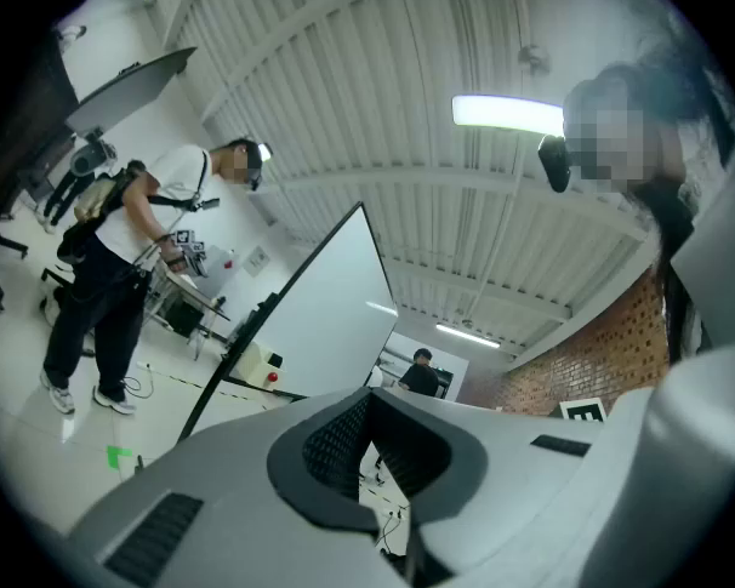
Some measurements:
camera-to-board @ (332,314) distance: 87 centimetres
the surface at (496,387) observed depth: 341 centimetres
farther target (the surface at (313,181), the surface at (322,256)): the surface at (313,181)
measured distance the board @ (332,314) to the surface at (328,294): 12 centimetres
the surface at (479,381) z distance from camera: 360 centimetres
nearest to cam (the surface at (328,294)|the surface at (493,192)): the surface at (328,294)
